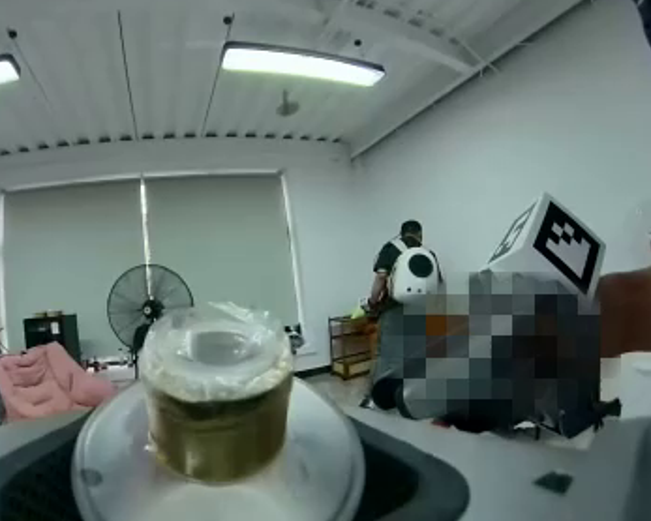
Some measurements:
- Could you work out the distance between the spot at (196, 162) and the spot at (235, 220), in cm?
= 87.2
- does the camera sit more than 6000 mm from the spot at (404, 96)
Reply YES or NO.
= NO
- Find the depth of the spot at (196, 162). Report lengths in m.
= 3.049
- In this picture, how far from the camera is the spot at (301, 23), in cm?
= 180.6
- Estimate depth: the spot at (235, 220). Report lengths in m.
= 3.400
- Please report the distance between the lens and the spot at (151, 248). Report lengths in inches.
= 111.7
